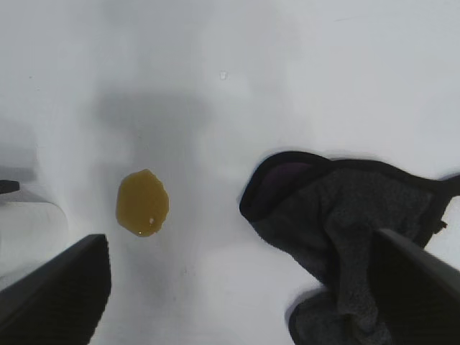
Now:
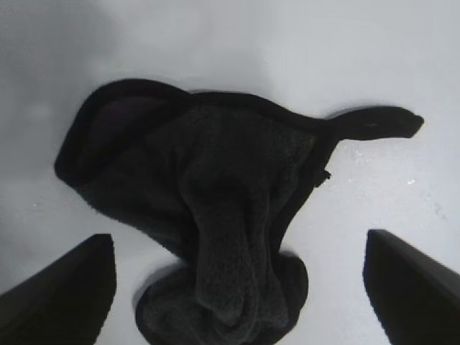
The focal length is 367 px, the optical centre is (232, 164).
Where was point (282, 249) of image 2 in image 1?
hidden
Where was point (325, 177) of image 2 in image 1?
[442, 226]
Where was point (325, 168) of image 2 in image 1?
[442, 219]
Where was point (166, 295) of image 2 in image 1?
[312, 310]
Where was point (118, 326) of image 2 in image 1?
[273, 334]
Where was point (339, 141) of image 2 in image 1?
[452, 198]
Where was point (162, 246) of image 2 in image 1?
[309, 273]
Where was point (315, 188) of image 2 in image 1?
[433, 234]
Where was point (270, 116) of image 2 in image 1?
[393, 177]
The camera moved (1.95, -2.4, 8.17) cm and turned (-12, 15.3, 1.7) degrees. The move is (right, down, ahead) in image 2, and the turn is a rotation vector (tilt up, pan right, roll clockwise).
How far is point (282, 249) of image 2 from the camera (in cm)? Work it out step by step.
Match in image 1: hidden, so can't triangulate
Depth by eye ≈ 19.7 cm
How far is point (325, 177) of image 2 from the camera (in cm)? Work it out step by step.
Match in image 1: (442, 226)
Lens distortion: small
Without the rotation = (442, 226) rotated by (12, -15.3, -1.7) degrees = (326, 142)
Parallax in y = 142 - 177 = -35 px
Pixels from centre = 142 - 164 = -22 px
Depth = (focal length × move down - pixels from centre × move ahead) / parallax = (367 × (-2.4) - (-22) × 8.17) / (-35) = (-880.8 - (-179.74)) / (-35) = -701.06 / (-35) = 20.0 cm
